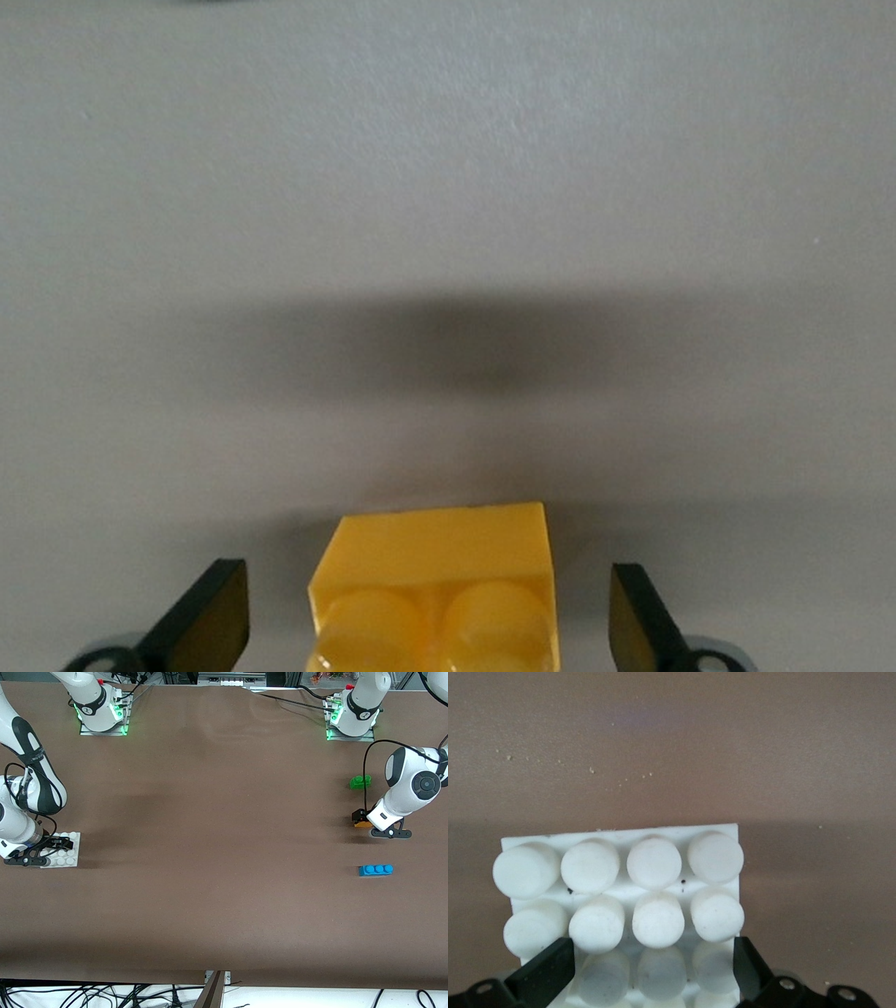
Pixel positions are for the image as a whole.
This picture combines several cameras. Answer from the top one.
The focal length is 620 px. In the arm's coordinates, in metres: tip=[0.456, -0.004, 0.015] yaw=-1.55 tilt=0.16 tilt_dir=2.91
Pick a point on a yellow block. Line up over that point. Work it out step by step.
Yellow block: pixel (436, 597)
Going straight down, the gripper lands at: (432, 575)
Gap right in the image ≈ 0.002 m
Gap up in the image ≈ 0.001 m
Image right, in the arm's axes = (cos(yaw), sin(yaw)) = (cos(-1.55), sin(-1.55)) = (0.021, -1.000)
Image up, in the arm's axes = (-sin(yaw), cos(yaw)) = (1.000, 0.021)
Move = gap right × image right + gap up × image up = 0.002 × (0.021, -1.000) + 0.001 × (1.000, 0.021) = (0.001, -0.002) m
New position = tip + move = (0.456, -0.004) + (0.001, -0.002) = (0.457, -0.006) m
Length of the move = √(0.001² + (-0.002)²) = 0.002 m
Lined up already (within 0.02 m)? 0.002 < 0.02, so yes
